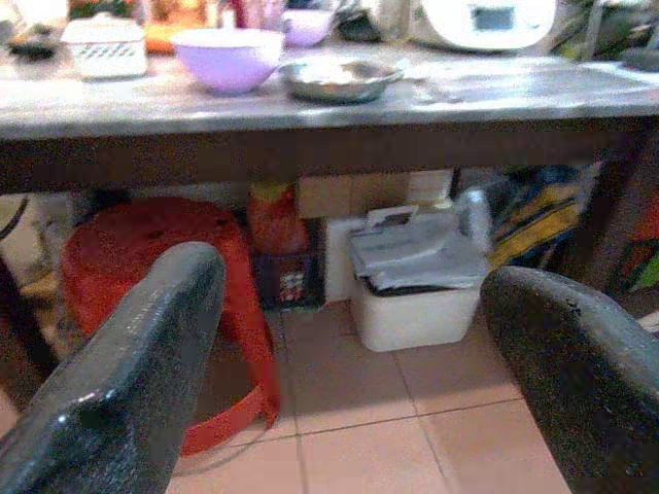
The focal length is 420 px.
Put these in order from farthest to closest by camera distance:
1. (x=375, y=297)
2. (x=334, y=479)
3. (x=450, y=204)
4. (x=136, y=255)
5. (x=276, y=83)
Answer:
(x=450, y=204) → (x=375, y=297) → (x=334, y=479) → (x=136, y=255) → (x=276, y=83)

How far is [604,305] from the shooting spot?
2.91 inches

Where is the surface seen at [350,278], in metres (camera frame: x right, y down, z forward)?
(0.050, 0.094, 1.224)

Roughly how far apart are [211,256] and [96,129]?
0.445 meters

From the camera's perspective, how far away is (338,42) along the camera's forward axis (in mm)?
989

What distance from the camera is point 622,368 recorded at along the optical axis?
6.2 centimetres

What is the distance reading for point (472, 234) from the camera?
1.152m

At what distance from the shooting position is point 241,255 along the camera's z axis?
747 mm

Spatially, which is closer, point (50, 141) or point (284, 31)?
point (50, 141)

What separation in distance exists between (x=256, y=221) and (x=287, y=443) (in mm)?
551

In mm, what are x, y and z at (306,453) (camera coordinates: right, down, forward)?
(-57, 441, 887)

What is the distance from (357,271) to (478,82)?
1.624 feet

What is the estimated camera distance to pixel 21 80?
1.960ft

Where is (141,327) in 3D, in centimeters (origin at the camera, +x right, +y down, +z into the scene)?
(-3.0, 1.3, 6.5)

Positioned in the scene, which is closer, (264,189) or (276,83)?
(276,83)

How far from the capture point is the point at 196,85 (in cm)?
58.3

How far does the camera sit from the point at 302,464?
34.12 inches

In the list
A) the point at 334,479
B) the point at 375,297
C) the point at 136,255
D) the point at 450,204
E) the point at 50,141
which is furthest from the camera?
the point at 450,204

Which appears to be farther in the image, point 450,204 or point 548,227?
point 450,204

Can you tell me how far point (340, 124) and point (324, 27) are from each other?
51.2 centimetres

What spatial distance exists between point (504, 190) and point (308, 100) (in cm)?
85.9

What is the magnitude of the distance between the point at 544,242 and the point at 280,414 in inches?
29.94

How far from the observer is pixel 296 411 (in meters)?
0.969
